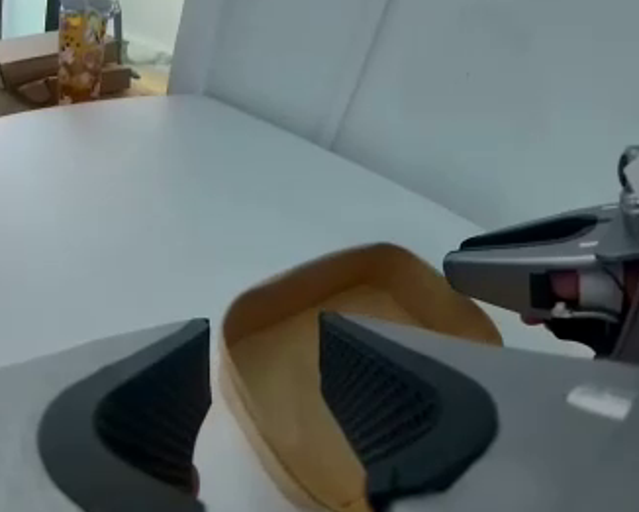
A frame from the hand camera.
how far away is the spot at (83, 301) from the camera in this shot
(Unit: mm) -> Approximately 150 mm.
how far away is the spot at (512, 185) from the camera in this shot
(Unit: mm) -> Approximately 496 mm.
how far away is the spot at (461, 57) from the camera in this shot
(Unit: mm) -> Approximately 405 mm.
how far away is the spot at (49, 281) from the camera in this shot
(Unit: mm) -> Approximately 144 mm.
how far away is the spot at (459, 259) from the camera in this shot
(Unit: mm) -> Approximately 200 mm.
